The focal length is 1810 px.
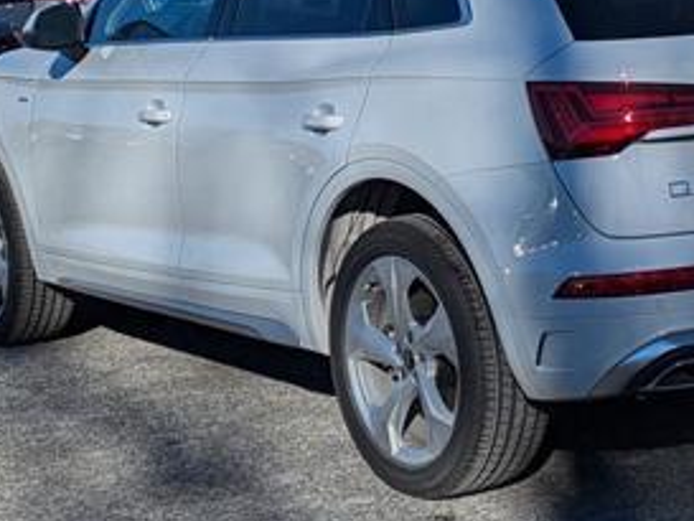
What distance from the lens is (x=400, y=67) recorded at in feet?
16.4

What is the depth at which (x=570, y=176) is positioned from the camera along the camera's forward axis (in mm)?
4436

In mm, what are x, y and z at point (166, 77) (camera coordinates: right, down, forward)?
(-600, -611, 6092)

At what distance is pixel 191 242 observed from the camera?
598 cm

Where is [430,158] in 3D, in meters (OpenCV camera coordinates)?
(0.22, -0.27, 4.81)

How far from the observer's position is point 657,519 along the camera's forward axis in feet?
15.9

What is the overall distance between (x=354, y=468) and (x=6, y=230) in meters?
2.30

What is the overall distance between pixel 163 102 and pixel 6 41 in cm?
855

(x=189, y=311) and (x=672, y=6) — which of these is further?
(x=189, y=311)

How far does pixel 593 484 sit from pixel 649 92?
1.29 meters

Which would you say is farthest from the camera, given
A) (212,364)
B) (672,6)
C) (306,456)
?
(212,364)

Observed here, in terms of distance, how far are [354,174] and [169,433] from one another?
1.37 m

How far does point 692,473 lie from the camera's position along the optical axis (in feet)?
17.1

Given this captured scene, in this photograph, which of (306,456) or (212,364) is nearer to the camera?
(306,456)

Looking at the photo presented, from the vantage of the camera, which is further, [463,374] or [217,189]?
[217,189]

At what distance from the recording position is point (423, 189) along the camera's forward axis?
485cm

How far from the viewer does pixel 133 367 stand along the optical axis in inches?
275

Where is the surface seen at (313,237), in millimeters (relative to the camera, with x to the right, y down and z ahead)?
(-96, -68, 5371)

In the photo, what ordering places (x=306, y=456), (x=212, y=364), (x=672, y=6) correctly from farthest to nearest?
(x=212, y=364) → (x=306, y=456) → (x=672, y=6)

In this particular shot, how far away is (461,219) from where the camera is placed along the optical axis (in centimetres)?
471

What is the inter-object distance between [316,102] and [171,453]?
1.26m

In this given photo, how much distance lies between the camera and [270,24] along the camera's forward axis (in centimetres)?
573

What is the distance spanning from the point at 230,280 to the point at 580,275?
1671 millimetres
